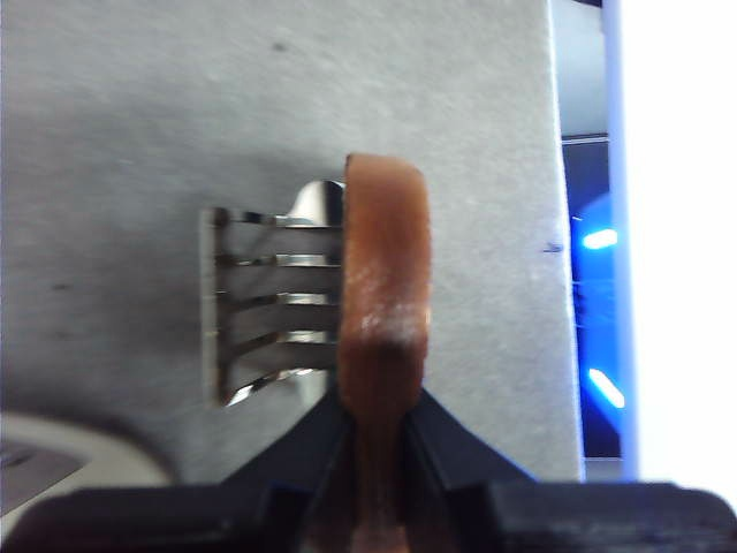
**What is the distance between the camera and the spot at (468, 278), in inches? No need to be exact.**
10 inches

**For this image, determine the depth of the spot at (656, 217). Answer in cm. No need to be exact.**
25 centimeters

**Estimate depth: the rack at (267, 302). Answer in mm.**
261 millimeters

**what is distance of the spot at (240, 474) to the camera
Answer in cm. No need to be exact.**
8 centimeters

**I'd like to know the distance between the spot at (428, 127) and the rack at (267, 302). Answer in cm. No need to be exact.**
12 centimeters

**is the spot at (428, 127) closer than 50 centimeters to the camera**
Yes

